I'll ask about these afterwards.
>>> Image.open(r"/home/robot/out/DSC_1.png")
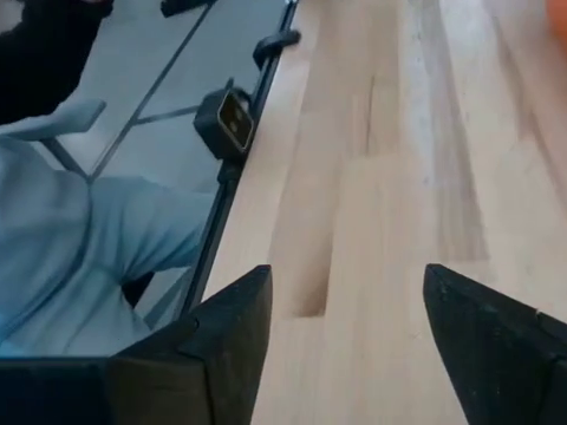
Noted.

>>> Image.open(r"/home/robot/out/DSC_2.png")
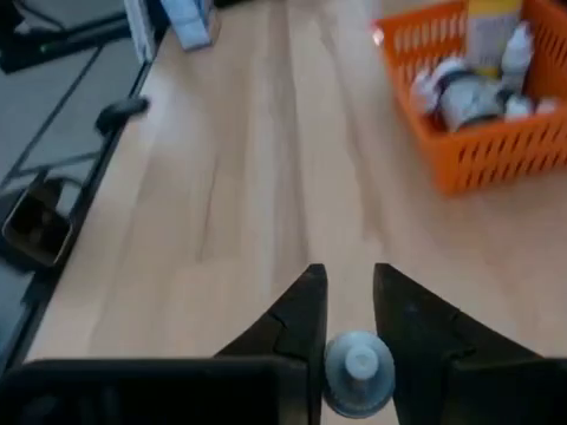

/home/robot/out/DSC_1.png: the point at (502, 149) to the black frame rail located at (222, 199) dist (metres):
0.22
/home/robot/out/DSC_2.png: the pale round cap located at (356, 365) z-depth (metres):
0.08
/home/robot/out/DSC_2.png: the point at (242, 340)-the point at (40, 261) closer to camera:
point at (242, 340)
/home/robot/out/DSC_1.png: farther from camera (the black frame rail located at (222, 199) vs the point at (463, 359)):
black frame rail located at (222, 199)
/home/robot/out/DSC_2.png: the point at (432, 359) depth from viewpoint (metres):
0.06
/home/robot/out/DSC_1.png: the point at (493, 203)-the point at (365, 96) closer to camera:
point at (493, 203)
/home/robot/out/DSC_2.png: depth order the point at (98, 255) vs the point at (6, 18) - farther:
point at (6, 18)
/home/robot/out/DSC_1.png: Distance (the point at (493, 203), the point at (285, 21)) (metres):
0.41
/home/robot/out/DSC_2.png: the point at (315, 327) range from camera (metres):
0.07
